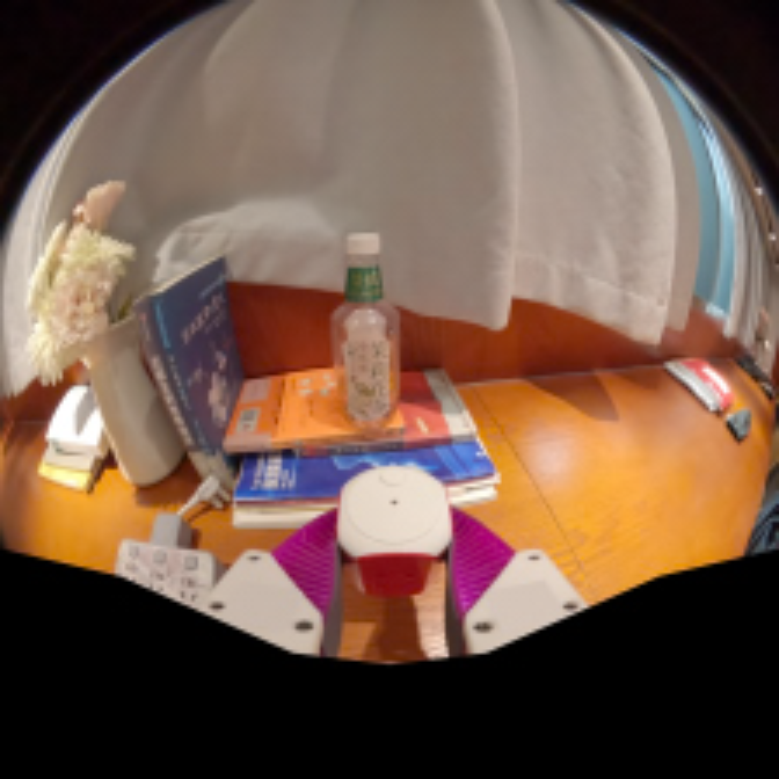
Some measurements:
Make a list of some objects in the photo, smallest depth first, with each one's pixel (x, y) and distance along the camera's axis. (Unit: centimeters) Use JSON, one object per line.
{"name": "white plastic object", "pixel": [259, 599], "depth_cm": 6.8}
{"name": "white plastic object", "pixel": [530, 592], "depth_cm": 7.0}
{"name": "gray power plug", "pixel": [168, 530], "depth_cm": 22.3}
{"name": "blue book", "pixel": [186, 325], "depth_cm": 23.7}
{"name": "white plastic object", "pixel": [356, 241], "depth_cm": 24.5}
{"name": "clear glass bottle", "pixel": [363, 328], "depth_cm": 27.3}
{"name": "white plastic object", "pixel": [210, 492], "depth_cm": 27.9}
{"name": "blue book", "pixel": [272, 478], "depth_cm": 30.8}
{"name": "orange book", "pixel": [255, 415], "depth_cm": 35.3}
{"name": "orange book", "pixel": [311, 412], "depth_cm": 36.1}

